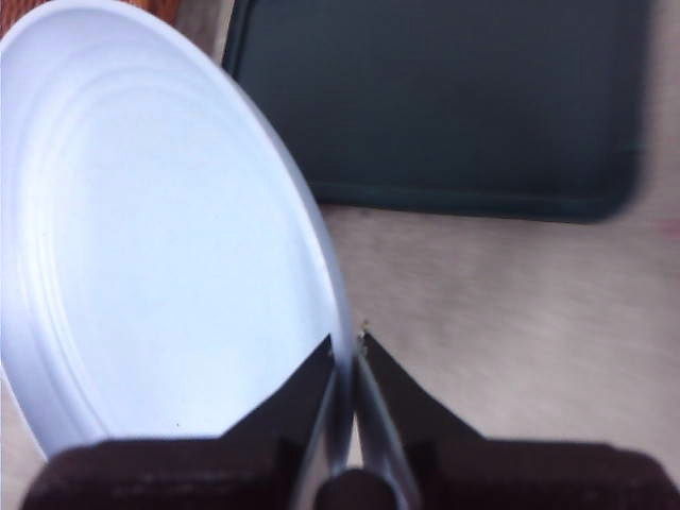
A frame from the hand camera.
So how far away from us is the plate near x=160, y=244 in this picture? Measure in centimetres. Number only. 18.7
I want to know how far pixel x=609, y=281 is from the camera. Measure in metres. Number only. 0.238
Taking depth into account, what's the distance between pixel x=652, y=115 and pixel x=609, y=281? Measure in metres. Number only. 0.087
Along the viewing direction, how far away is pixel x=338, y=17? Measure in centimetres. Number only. 32.3
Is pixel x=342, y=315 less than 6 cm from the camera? No.
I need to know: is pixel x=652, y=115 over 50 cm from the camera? No.
